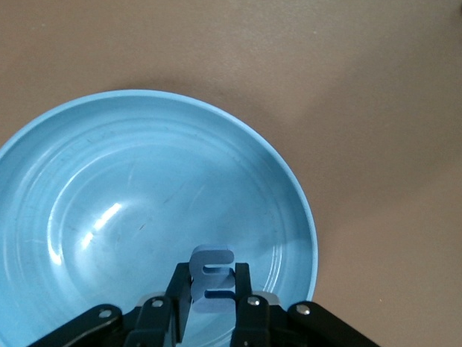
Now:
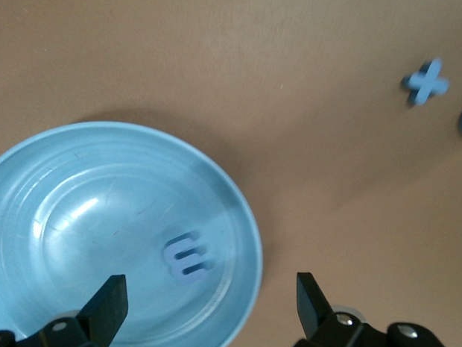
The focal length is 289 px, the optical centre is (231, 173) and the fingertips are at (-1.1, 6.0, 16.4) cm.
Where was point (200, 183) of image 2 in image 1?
[232, 157]
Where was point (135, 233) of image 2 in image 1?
[164, 225]
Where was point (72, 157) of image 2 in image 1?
[85, 144]
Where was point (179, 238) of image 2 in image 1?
[215, 227]
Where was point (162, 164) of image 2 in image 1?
[186, 140]
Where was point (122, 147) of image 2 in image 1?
[139, 125]
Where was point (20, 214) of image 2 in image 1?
[35, 216]
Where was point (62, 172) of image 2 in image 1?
[75, 163]
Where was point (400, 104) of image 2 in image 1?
out of view
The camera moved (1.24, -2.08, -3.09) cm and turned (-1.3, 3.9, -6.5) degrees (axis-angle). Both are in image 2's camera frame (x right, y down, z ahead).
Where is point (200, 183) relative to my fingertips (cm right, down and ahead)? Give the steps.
Same point in image 1: (232, 157)
Lens distortion: small
Without the rotation = (232, 157) rotated by (1.3, -3.9, 6.5) degrees = (215, 149)
Parallax in y = 149 - 183 = -34 px
Pixels from centre = 149 - 173 = -24 px
Depth = (focal length * move down - pixels from centre * move ahead) / parallax = (289 * (-2.08) - (-24) * (-3.09)) / (-34) = (-601.12 - 74.16) / (-34) = -675.28 / (-34) = 19.9 cm
Right of the camera = (x - centre x) * depth / focal length = (200 - 231) * 19.9 / 289 = -2.1 cm
Down from the camera = (y - centre y) * depth / focal length = (183 - 173) * 19.9 / 289 = 0.7 cm
From the fingertips = (right, down, depth) - fingertips = (-2.1, 0.7, 19.9) - (-1.1, 6.0, 16.4) = (-1.0, -5.3, 3.5) cm
Is that point where the fingertips would close? no
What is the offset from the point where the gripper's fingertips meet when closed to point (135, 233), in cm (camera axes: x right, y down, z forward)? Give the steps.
Same point in image 1: (164, 225)
Lens distortion: small
Without the rotation = (164, 225) rotated by (1.3, -3.9, 6.5) degrees = (138, 210)
Parallax in y = 210 - 233 = -23 px
Pixels from centre = 210 - 173 = 37 px
Depth = (focal length * move down - pixels from centre * move ahead) / parallax = (289 * (-2.08) - 37 * (-3.09)) / (-23) = (-601.12 - (-114.33)) / (-23) = -486.79 / (-23) = 21.2 cm
Right of the camera = (x - centre x) * depth / focal length = (135 - 231) * 21.2 / 289 = -7.0 cm
Down from the camera = (y - centre y) * depth / focal length = (233 - 173) * 21.2 / 289 = 4.4 cm
From the fingertips = (right, down, depth) - fingertips = (-7.0, 4.4, 21.2) - (-1.1, 6.0, 16.4) = (-5.9, -1.6, 4.8) cm
Is that point where the fingertips would close? no
